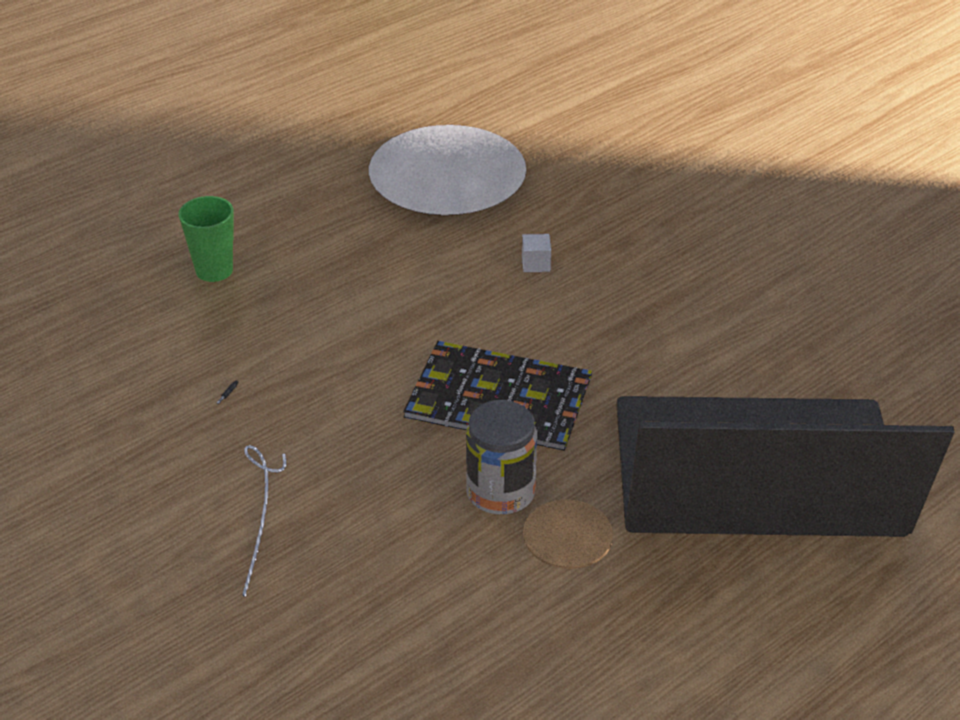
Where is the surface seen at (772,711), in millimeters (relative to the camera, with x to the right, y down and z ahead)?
(290, 349, 1506)

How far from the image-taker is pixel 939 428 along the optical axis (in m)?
1.521

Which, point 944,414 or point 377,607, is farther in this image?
point 944,414

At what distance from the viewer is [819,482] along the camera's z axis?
159.5 cm

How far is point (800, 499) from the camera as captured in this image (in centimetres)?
162.1

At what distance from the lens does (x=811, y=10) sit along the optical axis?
2.568m

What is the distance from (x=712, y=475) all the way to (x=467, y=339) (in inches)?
17.82

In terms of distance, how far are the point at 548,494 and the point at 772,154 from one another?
2.543ft

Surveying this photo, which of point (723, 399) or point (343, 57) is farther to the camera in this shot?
point (343, 57)

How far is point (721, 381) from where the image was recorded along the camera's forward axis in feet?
6.136

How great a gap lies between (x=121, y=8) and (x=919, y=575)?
1.652 m

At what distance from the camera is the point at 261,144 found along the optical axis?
2.262 metres

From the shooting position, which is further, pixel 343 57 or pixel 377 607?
pixel 343 57

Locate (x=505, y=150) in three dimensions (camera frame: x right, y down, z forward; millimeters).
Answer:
(37, -307, 2224)

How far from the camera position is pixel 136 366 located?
6.201 feet

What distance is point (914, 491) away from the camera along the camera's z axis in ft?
5.265

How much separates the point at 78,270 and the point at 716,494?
93.2cm
